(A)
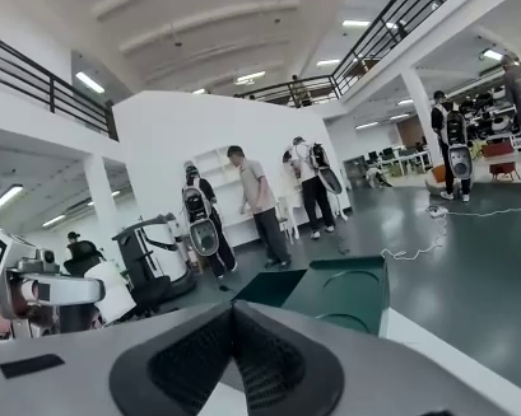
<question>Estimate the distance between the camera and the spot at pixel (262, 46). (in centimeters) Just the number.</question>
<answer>588</answer>
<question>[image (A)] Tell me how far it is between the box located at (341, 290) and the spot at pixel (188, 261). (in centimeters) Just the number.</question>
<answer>290</answer>
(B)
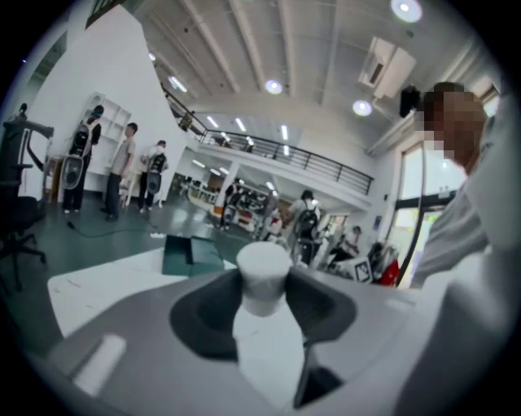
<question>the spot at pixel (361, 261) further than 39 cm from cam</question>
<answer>no</answer>
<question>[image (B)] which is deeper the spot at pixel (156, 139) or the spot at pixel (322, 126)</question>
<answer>spot at pixel (322, 126)</answer>
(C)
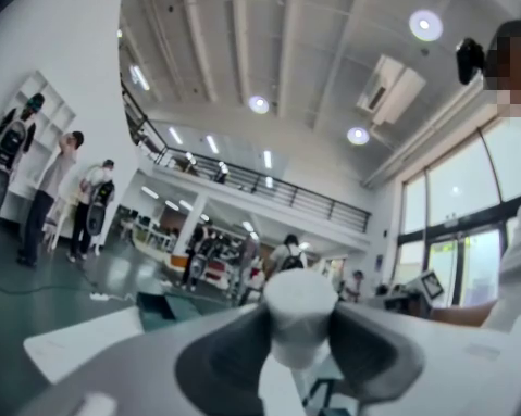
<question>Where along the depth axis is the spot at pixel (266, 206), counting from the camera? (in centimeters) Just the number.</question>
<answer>464</answer>
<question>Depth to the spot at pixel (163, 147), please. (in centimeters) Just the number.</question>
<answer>599</answer>
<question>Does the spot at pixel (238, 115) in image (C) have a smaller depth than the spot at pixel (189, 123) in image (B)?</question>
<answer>no</answer>
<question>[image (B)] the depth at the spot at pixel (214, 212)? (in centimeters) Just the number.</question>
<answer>419</answer>
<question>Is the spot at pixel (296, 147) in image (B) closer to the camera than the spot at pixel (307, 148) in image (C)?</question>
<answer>yes</answer>
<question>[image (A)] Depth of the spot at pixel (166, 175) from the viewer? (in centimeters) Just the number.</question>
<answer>320</answer>
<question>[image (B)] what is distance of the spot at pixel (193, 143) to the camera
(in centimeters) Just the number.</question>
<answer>480</answer>
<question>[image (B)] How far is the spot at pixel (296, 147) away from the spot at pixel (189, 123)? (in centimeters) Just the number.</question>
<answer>483</answer>
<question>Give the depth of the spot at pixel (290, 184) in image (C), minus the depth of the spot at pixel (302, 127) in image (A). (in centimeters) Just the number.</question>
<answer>148</answer>
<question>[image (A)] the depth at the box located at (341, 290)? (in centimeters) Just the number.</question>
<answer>27</answer>
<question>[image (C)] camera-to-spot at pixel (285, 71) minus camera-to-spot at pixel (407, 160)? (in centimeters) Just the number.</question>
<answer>92</answer>
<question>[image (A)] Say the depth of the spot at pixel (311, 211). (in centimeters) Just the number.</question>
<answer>313</answer>
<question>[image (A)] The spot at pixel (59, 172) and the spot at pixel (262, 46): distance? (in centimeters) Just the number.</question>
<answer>745</answer>
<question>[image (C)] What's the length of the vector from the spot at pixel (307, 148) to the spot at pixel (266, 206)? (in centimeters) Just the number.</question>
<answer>271</answer>
